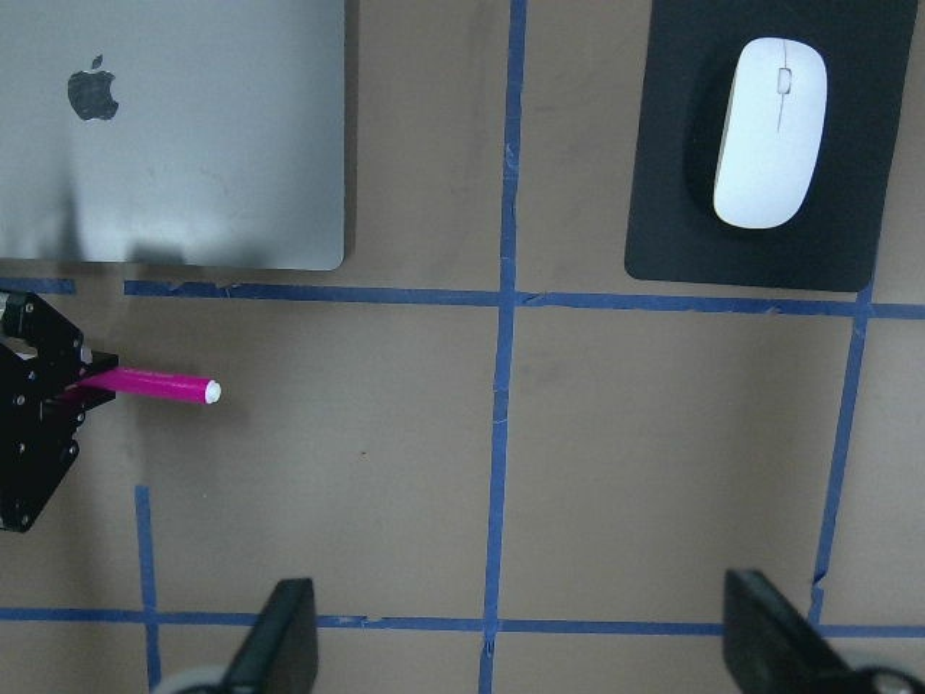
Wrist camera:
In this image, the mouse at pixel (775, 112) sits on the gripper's right.
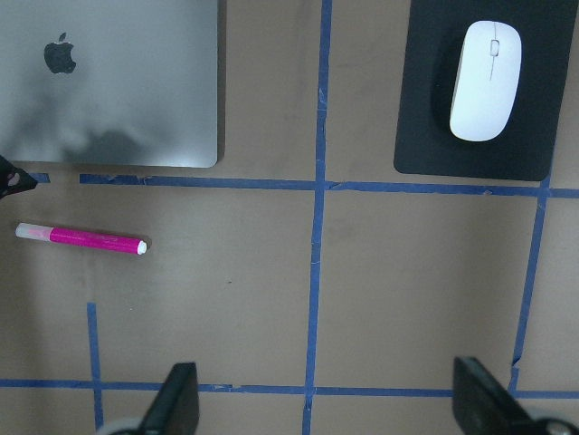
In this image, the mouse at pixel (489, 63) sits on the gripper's right.
